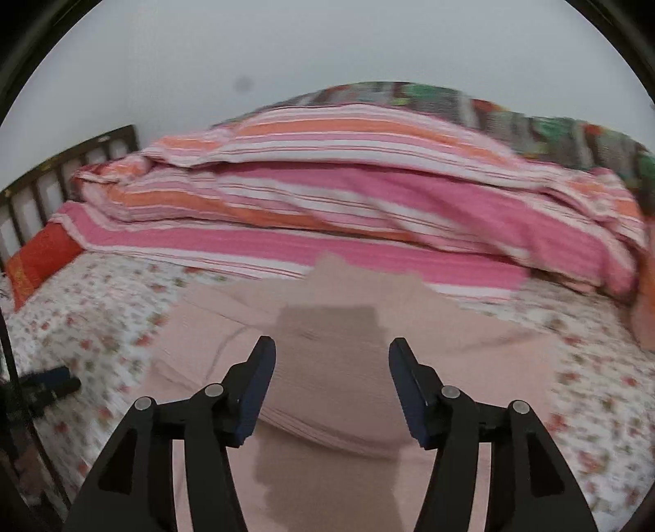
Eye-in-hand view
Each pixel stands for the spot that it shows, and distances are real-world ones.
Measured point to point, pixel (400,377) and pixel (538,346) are 256 millimeters apart.
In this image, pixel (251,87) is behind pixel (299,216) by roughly 134 millimeters.
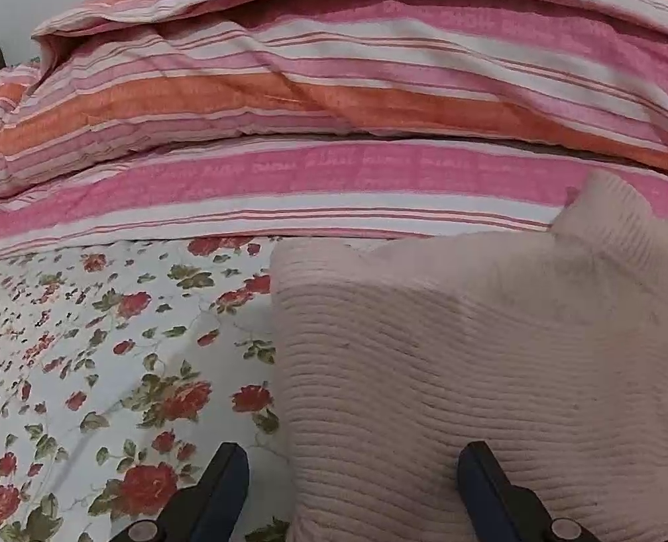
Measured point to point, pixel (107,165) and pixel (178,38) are 151 millimeters apart.
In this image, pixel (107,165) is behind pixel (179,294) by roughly 154 millimeters.
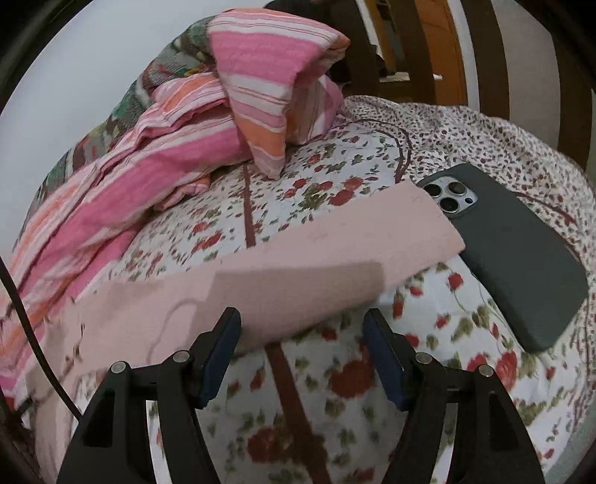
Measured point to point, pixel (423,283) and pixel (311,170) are 199 millimeters apart.
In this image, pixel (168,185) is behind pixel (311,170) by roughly 73 millimeters.
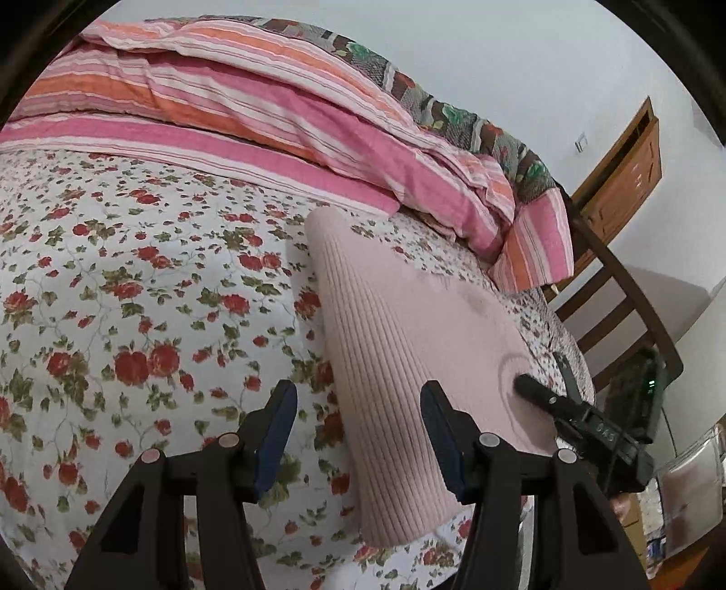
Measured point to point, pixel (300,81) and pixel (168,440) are 461 millimeters apart.
